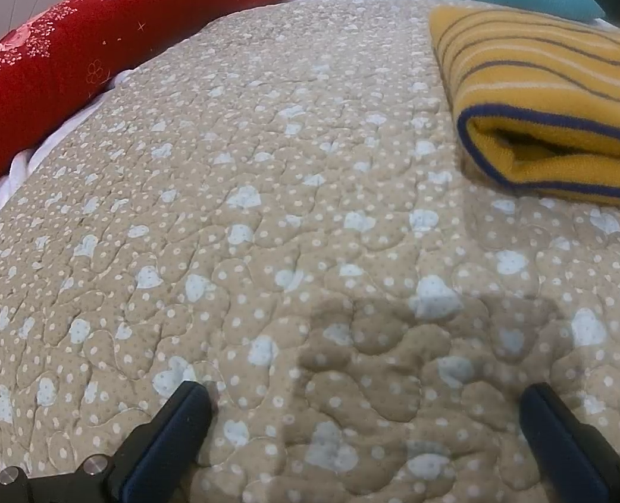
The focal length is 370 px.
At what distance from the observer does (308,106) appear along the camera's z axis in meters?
0.229

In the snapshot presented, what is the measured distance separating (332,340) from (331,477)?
4.3cm

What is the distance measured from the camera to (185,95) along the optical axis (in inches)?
11.36

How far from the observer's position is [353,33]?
0.355 metres

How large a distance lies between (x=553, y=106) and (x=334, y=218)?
10.2cm

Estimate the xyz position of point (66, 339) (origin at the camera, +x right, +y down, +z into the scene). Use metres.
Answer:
(-0.100, 0.032, 0.121)

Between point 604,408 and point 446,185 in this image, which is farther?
point 446,185

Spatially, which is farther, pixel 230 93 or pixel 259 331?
pixel 230 93

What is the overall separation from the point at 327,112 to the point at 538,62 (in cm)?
12.8

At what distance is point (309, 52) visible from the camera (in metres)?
0.319

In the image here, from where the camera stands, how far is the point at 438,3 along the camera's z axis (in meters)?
0.442

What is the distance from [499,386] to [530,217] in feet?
0.257

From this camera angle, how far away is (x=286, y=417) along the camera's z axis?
0.316 feet

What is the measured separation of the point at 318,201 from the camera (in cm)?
16.0

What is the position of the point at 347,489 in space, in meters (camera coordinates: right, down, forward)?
(0.008, 0.061, 0.080)

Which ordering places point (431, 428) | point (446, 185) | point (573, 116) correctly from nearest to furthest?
point (431, 428) → point (573, 116) → point (446, 185)

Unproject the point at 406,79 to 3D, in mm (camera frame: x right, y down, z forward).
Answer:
(67, -128, 243)

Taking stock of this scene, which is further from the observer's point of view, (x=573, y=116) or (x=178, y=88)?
(x=178, y=88)

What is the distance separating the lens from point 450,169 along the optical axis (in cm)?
16.2

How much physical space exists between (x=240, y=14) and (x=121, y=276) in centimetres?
54.3

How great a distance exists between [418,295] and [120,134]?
0.266 m

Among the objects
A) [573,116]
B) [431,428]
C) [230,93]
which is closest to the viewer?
[431,428]

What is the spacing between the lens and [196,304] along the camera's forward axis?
0.427 ft
